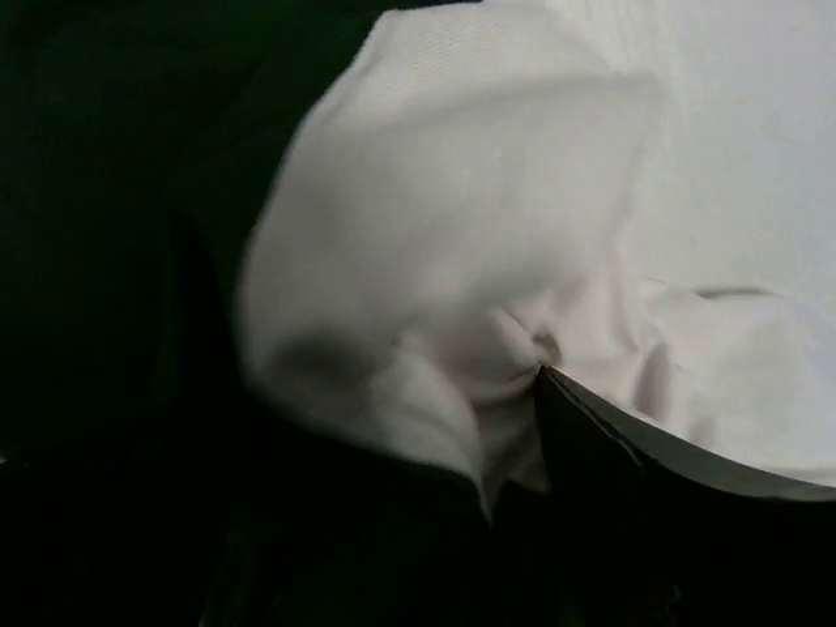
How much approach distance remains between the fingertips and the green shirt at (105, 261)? Close to 1 centimeter.
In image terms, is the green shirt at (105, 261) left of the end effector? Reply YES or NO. YES
